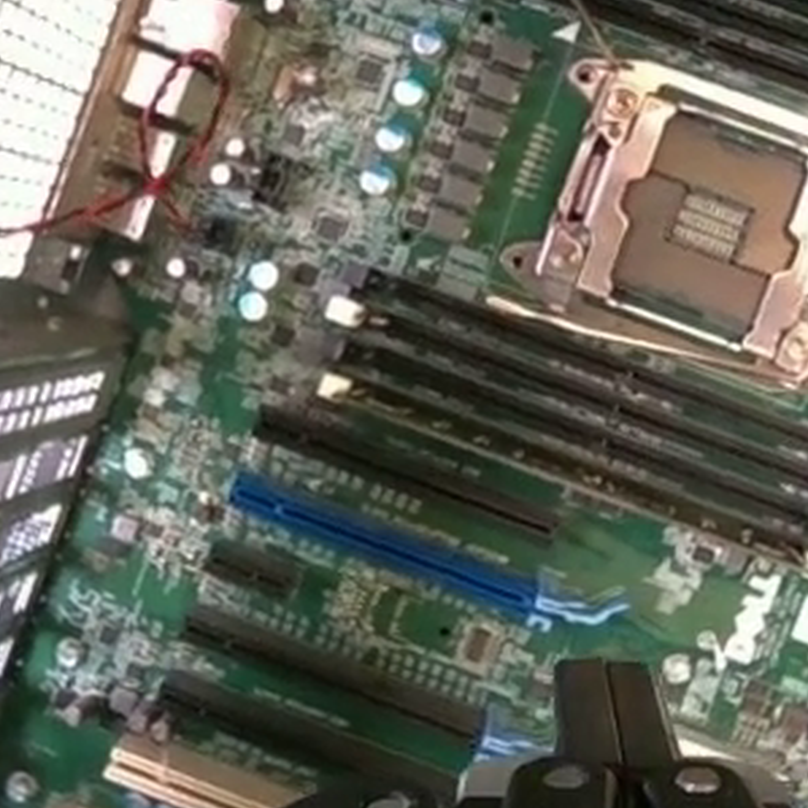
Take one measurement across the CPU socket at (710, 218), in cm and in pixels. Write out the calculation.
Actual size ≈ 7.5 cm
Endpoints: (667, 347), (751, 96)
Size in the image = √((751 - 667)² + (347 - 96)²) = 265 px
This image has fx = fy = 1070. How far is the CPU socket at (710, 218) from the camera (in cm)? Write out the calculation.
Distance from the camera = focal length × actual size / size in the image = 1070 × 7.5 / 265 = 30.3 cm
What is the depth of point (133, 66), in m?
0.279
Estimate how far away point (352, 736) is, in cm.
30.3
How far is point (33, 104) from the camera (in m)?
0.248
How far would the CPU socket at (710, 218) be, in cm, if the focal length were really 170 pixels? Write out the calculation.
Distance from the camera = focal length × actual size / size in the image = 170 × 7.5 / 265 = 4.8 cm
